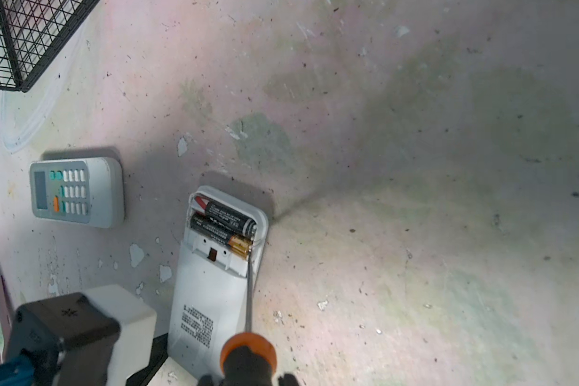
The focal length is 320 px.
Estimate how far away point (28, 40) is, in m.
0.32
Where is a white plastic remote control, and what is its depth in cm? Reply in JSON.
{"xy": [77, 187], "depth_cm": 27.8}
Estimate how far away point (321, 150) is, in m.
0.17
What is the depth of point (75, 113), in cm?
29.7
